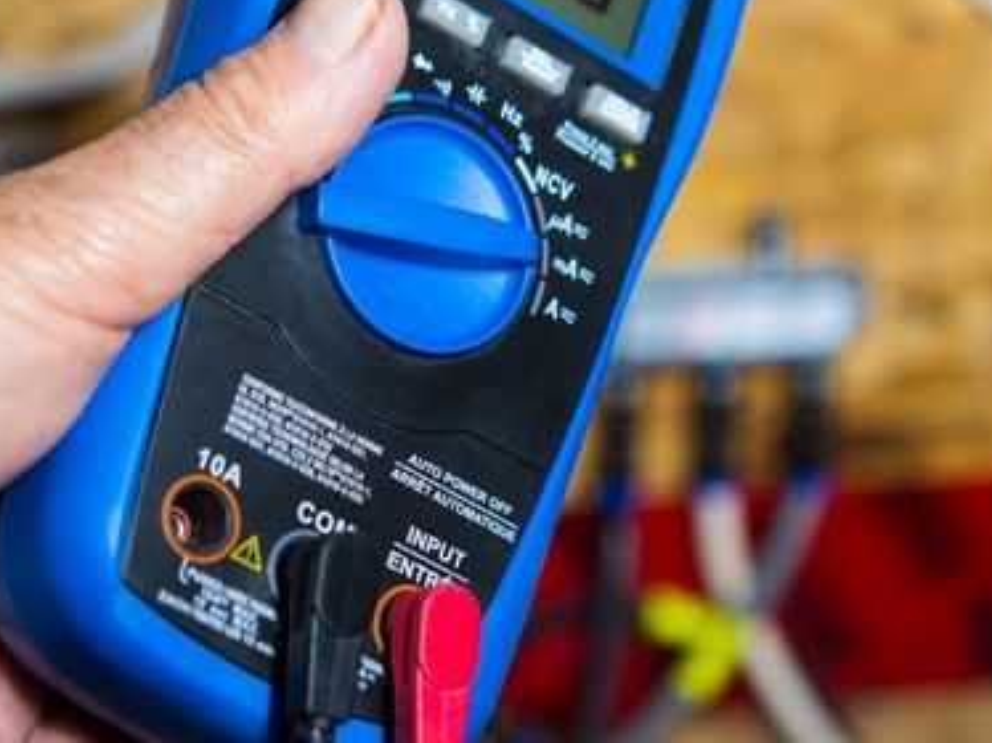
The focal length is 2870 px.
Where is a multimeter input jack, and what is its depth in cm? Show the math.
Pixel: (200, 518)
Opposite edges: (189, 476), (210, 563)
Size in the image = sqrt((210 - 189)**2 + (563 - 476)**2) = 89 px
Real size ~ 1.3 cm
Depth = focal length * real size / size in the image = 2870 * 1.3 / 89 = 41.9 cm
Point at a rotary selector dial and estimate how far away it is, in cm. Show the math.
Pixel: (428, 234)
Opposite edges: (370, 134), (486, 343)
Size in the image = sqrt((486 - 370)**2 + (343 - 134)**2) = 239 px
Real size ~ 3.6 cm
Depth = focal length * real size / size in the image = 2870 * 3.6 / 239 = 43.2 cm
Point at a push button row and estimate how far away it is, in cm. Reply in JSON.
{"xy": [513, 49], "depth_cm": 43.9}
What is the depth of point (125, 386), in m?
0.410
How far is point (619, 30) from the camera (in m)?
0.452
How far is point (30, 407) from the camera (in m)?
0.403
